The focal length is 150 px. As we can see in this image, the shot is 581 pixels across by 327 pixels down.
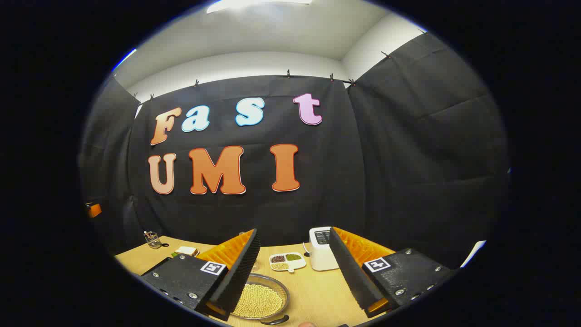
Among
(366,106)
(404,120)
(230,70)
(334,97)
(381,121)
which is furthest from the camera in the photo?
(230,70)

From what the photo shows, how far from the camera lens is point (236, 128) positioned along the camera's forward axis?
0.804m

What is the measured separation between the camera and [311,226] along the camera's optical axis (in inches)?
32.52

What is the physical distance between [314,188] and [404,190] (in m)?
0.527

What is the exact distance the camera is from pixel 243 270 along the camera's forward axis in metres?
0.081

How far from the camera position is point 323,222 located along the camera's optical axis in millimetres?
835

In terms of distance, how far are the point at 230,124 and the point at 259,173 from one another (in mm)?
386

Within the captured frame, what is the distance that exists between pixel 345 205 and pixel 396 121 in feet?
2.110

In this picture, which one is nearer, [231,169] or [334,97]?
[231,169]

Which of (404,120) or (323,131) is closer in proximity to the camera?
(404,120)

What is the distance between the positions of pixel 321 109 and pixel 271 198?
727 mm

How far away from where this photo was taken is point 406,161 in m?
0.557

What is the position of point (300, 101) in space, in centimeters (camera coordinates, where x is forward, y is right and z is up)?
(88.1, 7.0, 49.3)

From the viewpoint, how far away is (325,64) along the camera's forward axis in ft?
4.828

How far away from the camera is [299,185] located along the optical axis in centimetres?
84.3

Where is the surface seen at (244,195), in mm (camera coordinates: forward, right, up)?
(780, -258, -182)

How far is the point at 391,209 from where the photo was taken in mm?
622
